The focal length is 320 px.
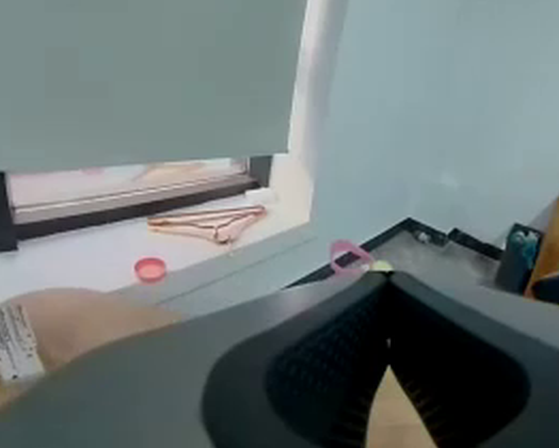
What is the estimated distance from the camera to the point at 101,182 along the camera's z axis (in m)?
1.13

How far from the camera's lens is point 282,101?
1094 millimetres

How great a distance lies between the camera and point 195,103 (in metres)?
0.92

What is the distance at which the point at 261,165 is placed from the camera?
1.36 metres

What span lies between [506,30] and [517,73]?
253mm

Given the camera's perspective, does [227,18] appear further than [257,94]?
No

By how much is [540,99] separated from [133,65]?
1.79 metres

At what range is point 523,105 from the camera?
128.0cm

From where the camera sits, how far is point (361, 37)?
37.40 inches

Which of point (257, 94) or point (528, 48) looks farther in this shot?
point (528, 48)

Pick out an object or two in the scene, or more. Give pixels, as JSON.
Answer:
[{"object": "packet", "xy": [9, 340]}]

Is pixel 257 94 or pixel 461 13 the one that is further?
pixel 461 13

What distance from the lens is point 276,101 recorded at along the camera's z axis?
1079 mm

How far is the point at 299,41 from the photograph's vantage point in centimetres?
99.8

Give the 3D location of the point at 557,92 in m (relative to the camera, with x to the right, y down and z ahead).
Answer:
(1.390, -0.585, 1.125)

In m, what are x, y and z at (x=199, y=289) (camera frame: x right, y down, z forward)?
(-0.242, 0.199, 1.052)

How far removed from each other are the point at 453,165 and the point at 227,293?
4.624ft

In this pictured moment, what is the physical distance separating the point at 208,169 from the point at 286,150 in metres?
0.39
